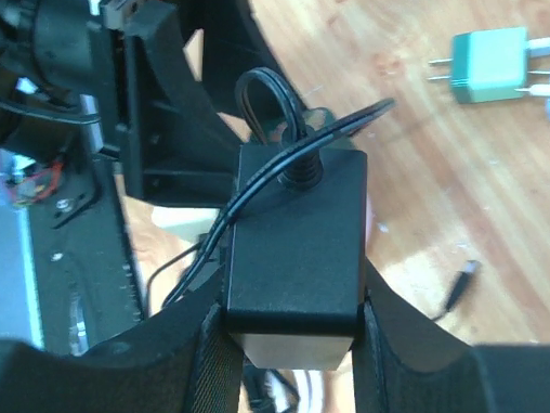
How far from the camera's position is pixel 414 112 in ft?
1.064

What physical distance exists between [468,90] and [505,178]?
0.198ft

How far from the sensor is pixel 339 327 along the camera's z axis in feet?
0.319

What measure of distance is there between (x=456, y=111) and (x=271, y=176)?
245 millimetres

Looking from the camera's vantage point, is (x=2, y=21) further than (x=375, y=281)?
Yes

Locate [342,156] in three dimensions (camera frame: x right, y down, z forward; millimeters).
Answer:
(16, -12, 110)

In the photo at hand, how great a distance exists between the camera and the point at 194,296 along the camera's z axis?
10.6 cm

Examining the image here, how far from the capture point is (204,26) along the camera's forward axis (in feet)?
0.813

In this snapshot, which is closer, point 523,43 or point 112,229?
point 523,43

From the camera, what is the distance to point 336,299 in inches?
3.84

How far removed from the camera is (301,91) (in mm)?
383

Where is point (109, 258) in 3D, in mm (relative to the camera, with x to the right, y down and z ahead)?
(-151, 48, 447)

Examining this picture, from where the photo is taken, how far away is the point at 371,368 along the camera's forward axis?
7.9 centimetres

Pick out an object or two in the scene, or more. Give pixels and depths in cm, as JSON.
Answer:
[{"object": "black plug", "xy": [298, 230], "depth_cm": 10.4}]

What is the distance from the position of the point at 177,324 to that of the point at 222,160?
0.142 m

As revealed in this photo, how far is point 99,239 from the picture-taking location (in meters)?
0.462

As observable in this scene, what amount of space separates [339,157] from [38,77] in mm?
177

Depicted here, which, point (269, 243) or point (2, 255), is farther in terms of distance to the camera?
point (2, 255)
